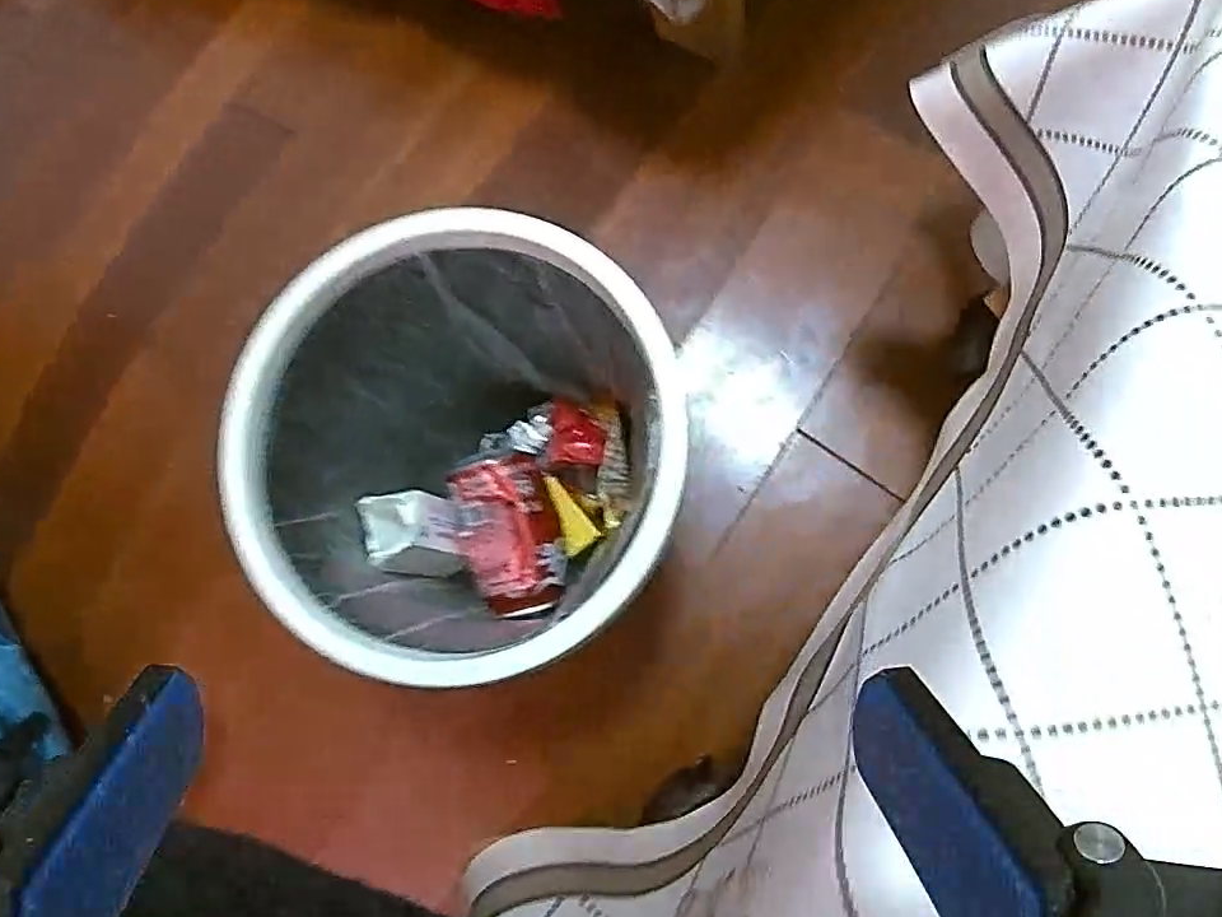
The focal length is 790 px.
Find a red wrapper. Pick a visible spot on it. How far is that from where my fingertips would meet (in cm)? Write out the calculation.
Where the fingertips would meet: at (533, 666), depth ≈ 12.9 cm
Red wrapper: at (514, 552), depth ≈ 51.1 cm
Forward = object depth - fingertip depth = 51.1 - 12.9 = 38.2 cm
Right of the fingertips ≈ -0.9 cm
Down from the fingertips ≈ 3.1 cm
Distance = √(forward² + right² + down²) = √(38.2² + (-0.9)² + 3.1²) = 38.3 cm
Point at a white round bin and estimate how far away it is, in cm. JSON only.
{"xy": [429, 327], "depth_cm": 48.5}
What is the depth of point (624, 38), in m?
0.701
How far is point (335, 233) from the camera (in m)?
0.732
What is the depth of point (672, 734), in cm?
57.4
